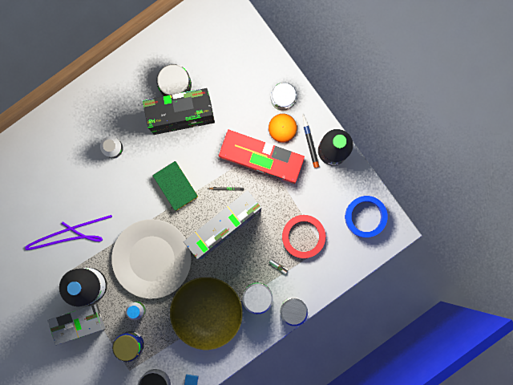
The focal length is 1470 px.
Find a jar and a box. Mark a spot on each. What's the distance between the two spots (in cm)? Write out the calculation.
Jar: at (283, 96), depth ≈ 356.2 cm
Box: at (76, 324), depth ≈ 355.6 cm
Offset in the image plane ≈ 74.6 cm
Depth offset = 356.2 - 355.6 = 0.6 cm
Distance = sqrt(offset in the image plane^2 + depth offset^2) = sqrt(74.6^2 + 0.6^2) = 74.6 cm
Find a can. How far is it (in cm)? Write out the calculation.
Location: (293, 311)
Edges: (283, 301), (303, 321)
Span in pixels = sqrt((303 - 283)^2 + (321 - 301)^2) = 28 px
Physical span ≈ 6.7 cm
Distance from the camera = focal length * physical span / span in pixels = 1470 * 6.7 / 28 = 351.8 cm
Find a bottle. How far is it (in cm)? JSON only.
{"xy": [135, 310], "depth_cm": 351.0}
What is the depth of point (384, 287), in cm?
448.4
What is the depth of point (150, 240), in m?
3.638
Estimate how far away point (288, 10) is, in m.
4.520
